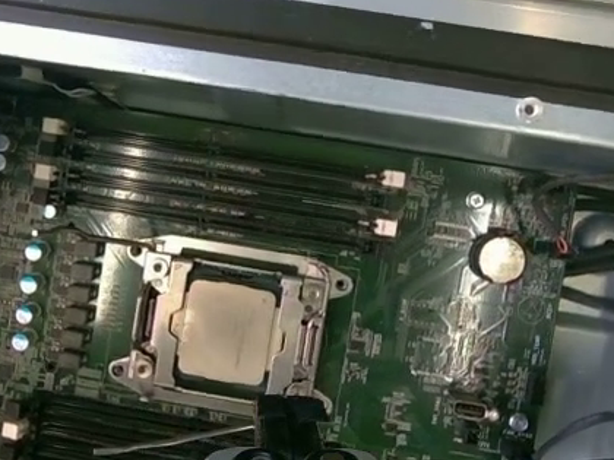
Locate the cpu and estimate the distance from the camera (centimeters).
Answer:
[225, 330], 25.8 centimeters

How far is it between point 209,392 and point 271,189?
0.096m

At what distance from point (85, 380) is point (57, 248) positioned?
0.063m

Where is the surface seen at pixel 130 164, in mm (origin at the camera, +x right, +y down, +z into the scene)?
(-81, -30, 258)

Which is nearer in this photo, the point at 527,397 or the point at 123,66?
the point at 123,66

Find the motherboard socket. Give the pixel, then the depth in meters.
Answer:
[146, 324], 0.260 meters

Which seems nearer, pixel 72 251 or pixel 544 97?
pixel 544 97

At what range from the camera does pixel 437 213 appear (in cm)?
26.7

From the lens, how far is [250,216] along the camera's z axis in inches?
10.31

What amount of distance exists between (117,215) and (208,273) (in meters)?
0.050

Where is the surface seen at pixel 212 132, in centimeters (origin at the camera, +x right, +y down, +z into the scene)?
(-4.3, -4.5, 25.9)

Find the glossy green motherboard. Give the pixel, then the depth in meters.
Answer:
(429, 308), 0.270 meters

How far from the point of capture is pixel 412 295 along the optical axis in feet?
0.884

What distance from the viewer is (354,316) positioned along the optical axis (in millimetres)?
269

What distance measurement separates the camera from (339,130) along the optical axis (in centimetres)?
23.7

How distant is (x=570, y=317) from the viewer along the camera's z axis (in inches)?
11.33

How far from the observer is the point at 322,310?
0.263 metres

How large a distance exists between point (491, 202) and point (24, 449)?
238 mm

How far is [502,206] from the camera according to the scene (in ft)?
0.881

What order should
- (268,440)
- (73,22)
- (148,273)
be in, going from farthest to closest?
(148,273) > (268,440) > (73,22)
